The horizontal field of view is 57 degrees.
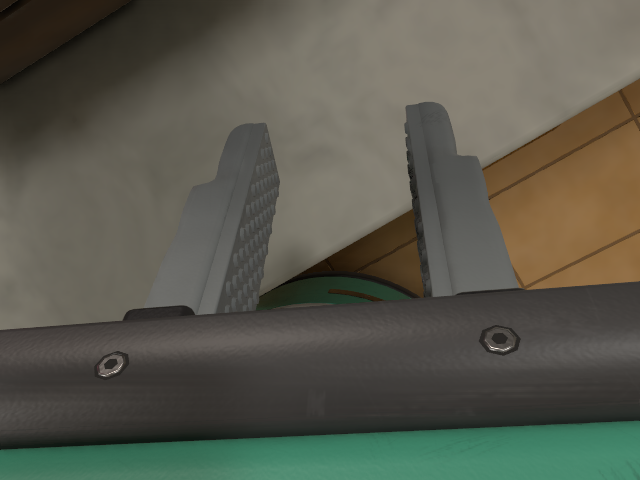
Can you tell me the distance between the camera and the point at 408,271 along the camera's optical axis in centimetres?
121.0

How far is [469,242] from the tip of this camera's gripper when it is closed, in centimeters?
6.7

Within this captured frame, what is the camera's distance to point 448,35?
0.270 metres

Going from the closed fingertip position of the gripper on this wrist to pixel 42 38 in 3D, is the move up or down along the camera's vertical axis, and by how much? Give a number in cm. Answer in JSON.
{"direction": "up", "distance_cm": 7.2}

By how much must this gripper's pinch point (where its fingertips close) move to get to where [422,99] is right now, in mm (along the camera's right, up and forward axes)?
(44, 41, 117)

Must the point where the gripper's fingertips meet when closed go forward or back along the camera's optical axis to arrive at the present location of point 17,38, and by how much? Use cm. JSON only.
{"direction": "forward", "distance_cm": 10.9}

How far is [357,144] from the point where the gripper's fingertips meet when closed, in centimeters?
13.0

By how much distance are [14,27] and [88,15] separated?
3.7cm

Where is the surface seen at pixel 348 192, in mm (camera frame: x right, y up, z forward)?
(14, 24, 297)

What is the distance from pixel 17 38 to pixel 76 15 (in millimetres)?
29

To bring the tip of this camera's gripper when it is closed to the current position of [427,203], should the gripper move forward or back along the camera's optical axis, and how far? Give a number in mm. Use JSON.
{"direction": "back", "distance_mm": 45}

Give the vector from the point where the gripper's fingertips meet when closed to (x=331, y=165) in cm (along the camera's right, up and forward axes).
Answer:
(0.0, 1.1, 13.3)

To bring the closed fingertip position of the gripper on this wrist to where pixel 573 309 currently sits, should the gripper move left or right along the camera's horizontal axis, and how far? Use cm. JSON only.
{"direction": "right", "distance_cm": 2.6}

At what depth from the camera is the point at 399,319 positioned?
77 millimetres

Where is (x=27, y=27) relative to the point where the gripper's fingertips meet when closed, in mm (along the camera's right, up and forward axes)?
(-138, 70, 103)

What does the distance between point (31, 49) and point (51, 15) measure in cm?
3.5

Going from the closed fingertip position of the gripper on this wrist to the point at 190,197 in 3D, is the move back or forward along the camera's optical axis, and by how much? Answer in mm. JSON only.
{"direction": "back", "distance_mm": 29}

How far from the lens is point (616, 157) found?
1.082 meters

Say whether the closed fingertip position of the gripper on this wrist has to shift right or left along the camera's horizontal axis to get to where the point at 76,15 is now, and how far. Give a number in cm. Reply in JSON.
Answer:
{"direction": "left", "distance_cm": 12.1}

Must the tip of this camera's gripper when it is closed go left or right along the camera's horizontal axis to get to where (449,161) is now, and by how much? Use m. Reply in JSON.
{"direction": "right", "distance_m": 0.023}
